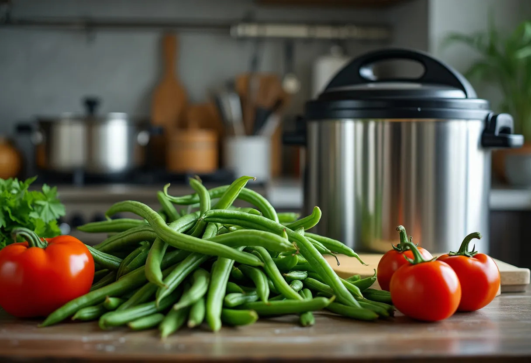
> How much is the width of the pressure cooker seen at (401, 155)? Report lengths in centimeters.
Roughly 28.7 centimeters
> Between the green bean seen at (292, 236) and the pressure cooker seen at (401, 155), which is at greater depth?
The pressure cooker
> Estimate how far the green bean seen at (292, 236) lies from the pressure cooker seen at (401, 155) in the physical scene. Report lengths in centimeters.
Roughly 23.5 centimeters
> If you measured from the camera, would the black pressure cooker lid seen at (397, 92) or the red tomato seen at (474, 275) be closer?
The red tomato
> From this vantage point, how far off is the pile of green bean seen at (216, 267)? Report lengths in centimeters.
Roughly 86.2 centimeters
